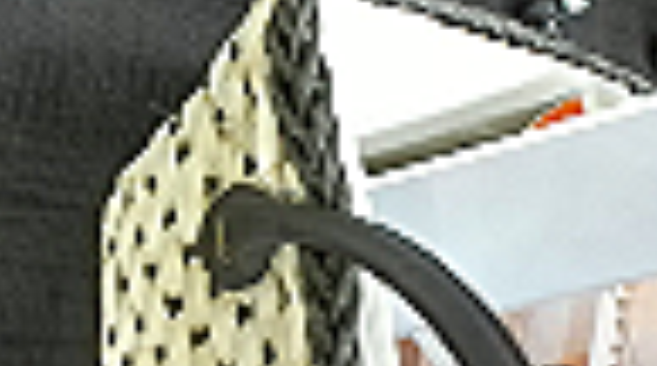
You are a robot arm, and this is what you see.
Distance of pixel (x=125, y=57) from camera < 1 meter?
Yes
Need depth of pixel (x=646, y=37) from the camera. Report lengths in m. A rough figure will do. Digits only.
1.13
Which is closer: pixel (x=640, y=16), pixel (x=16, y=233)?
pixel (x=16, y=233)
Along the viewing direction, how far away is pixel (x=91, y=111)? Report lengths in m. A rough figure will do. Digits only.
0.62
